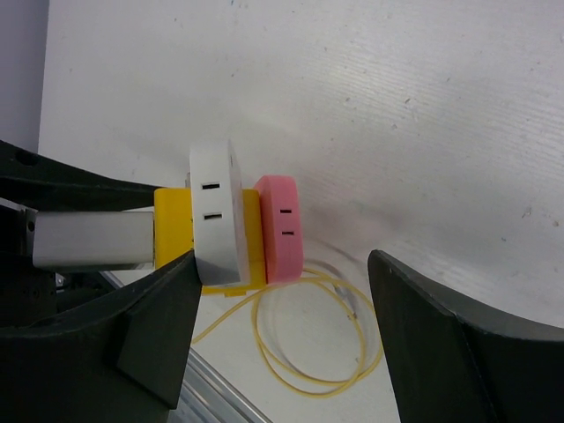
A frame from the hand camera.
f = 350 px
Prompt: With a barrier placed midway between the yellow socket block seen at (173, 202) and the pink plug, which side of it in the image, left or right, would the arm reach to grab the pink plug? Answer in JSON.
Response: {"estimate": "right"}

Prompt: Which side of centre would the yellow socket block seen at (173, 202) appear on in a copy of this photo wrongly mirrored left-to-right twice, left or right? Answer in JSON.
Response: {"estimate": "left"}

